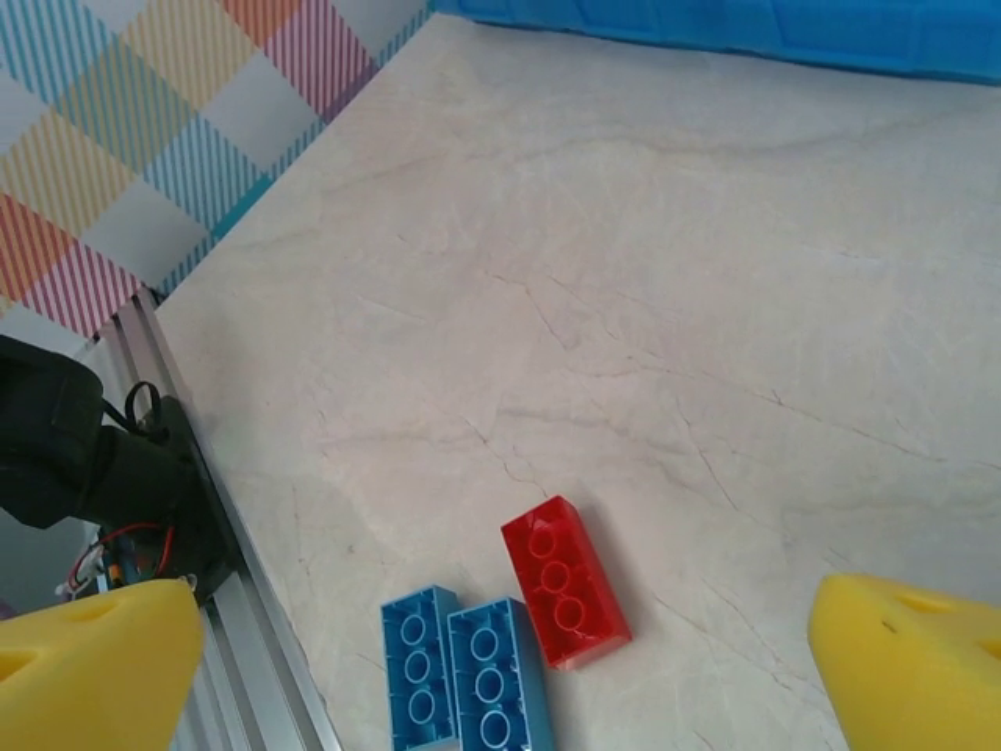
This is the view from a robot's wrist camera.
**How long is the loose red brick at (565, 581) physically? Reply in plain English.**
6.6 centimetres, roughly.

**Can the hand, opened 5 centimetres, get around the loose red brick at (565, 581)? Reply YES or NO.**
YES

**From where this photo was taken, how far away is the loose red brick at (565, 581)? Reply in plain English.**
Looks like 25.9 centimetres.

